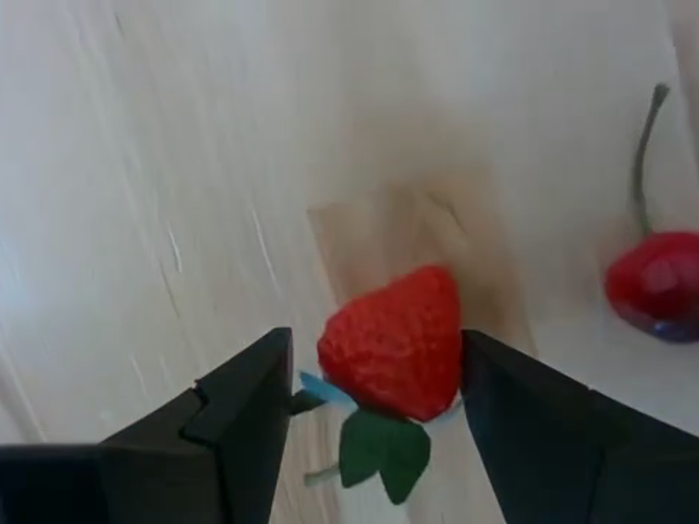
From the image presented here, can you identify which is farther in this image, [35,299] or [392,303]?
[35,299]

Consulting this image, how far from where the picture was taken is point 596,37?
0.107 metres

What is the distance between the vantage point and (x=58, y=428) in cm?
13.6

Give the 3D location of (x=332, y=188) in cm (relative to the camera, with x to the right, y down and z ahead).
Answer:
(-0.4, -1.9, 12.0)

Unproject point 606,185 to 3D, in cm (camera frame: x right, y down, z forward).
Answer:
(6.0, -1.8, 11.3)

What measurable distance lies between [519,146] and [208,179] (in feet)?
0.254

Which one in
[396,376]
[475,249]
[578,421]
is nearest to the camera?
[578,421]

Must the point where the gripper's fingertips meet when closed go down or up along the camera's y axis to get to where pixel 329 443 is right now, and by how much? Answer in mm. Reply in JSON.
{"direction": "down", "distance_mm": 31}

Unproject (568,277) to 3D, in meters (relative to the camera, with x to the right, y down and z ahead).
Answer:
(0.054, 0.004, 0.117)

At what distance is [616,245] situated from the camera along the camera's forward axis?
0.115 meters

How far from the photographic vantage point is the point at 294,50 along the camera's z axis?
114mm

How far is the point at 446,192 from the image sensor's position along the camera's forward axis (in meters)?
0.117

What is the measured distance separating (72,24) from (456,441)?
0.488 feet

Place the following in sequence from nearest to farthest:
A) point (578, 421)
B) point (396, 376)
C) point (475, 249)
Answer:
point (578, 421) → point (396, 376) → point (475, 249)

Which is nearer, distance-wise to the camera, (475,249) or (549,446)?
(549,446)

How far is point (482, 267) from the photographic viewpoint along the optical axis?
119mm

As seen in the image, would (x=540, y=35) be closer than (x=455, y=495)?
Yes

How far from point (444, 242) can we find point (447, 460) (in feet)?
0.200

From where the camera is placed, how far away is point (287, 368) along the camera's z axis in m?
0.095

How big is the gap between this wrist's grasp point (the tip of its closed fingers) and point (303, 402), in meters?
0.032

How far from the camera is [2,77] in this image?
0.394 feet

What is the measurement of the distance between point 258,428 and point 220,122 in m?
0.078

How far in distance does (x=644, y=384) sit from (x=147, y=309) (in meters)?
0.132

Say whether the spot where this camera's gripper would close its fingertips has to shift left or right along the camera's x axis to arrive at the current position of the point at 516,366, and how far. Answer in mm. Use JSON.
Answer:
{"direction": "right", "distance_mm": 23}

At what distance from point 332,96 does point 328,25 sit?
16 millimetres

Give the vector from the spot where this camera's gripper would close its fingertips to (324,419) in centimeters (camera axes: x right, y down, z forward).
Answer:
(-1.3, 2.4, 2.2)

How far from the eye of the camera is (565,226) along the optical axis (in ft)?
0.379
